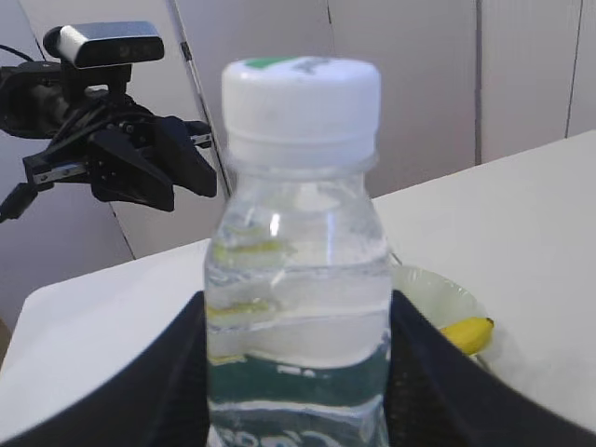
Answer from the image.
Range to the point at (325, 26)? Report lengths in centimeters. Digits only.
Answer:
128.7
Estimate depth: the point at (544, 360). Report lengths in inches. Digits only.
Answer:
21.0
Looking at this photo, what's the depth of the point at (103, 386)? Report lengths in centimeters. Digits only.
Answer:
7.6
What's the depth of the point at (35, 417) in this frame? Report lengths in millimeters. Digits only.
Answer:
590
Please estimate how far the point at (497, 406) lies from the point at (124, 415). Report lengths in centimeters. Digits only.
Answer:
5.5
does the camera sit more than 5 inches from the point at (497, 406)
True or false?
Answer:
false
